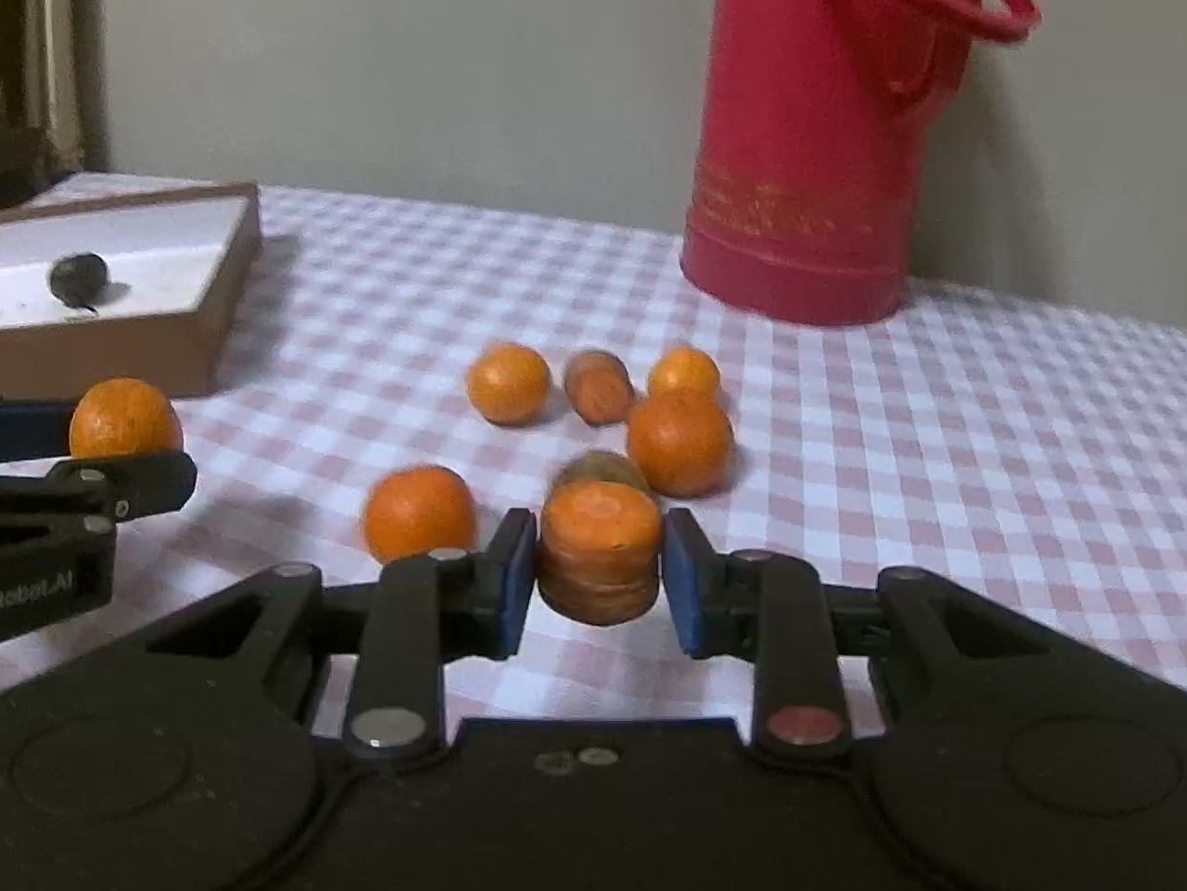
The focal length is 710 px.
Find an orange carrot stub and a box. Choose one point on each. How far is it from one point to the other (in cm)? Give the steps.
Orange carrot stub: at (597, 542), depth ≈ 13.2 cm
Box: at (171, 332), depth ≈ 27.9 cm
Difference across the image ≈ 19.9 cm
Depth difference = 27.9 − 13.2 = 14.7 cm
Total distance = √(difference across the image² + depth difference²) = √(19.9² + 14.7²) = 24.7 cm
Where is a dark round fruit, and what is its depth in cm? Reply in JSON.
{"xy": [82, 276], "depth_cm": 35.0}
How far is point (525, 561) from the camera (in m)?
0.123
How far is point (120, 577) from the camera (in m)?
0.200
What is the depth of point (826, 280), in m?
0.399
